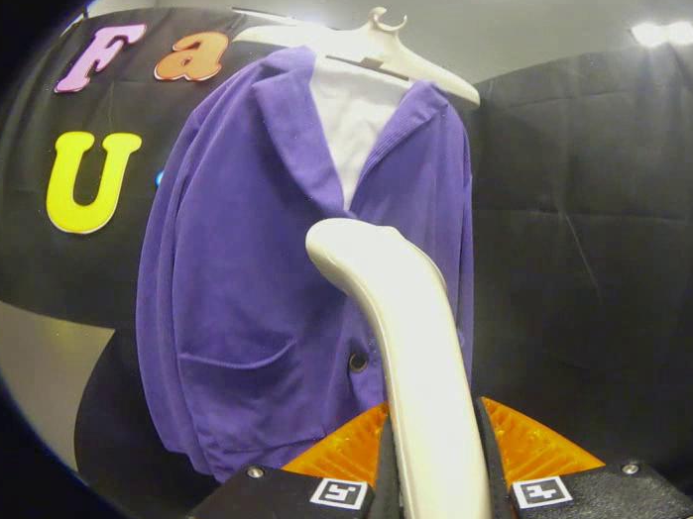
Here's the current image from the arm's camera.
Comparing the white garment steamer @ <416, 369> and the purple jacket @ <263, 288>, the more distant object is the purple jacket.
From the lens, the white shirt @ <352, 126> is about 14 in away.
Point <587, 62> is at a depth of 22 in.
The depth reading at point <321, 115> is 13 in.
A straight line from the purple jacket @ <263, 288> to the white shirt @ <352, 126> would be 9 in long.
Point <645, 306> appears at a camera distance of 18 in.
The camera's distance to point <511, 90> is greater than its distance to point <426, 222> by 18 in.
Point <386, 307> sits 5 in from the camera.
